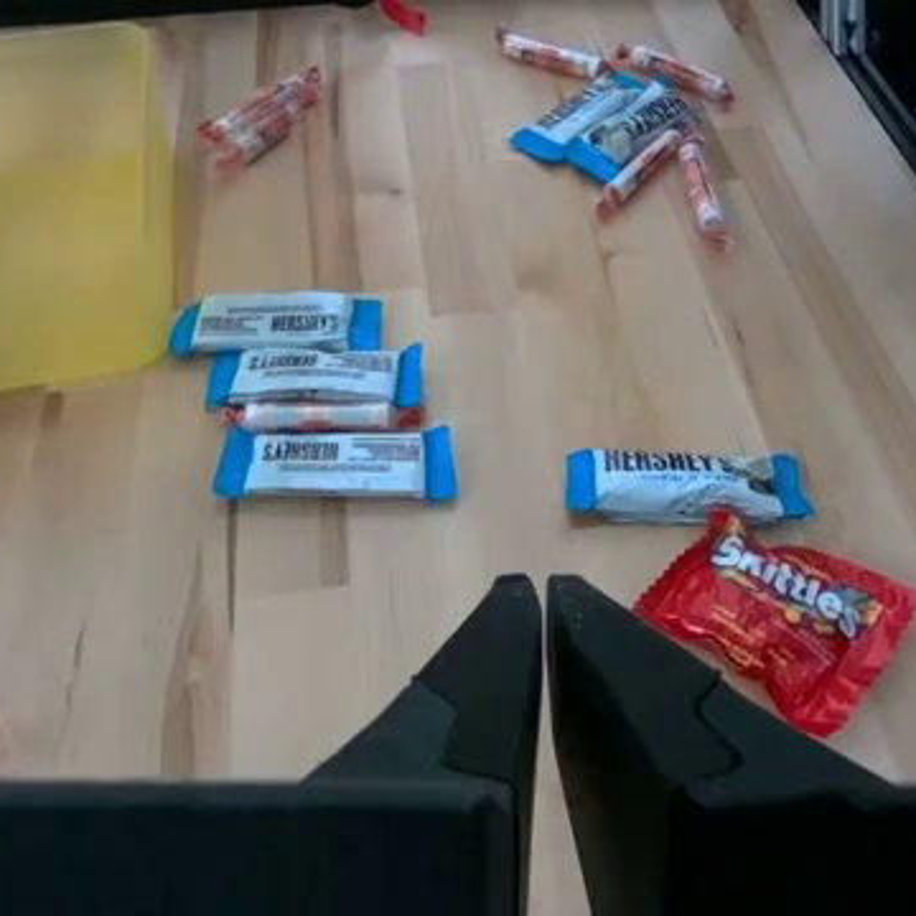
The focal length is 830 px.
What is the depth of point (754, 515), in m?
0.315
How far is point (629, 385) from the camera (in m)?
0.365
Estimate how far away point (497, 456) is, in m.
0.343
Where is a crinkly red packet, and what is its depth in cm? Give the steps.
Location: (797, 611)
Opposite edges: (695, 543), (877, 673)
Apparent size = sqrt((877 - 695)^2 + (673 - 543)^2) = 224 px
Real size: about 7.4 cm
Depth = focal length * real size / apparent size = 830 * 7.4 / 224 = 27.4 cm
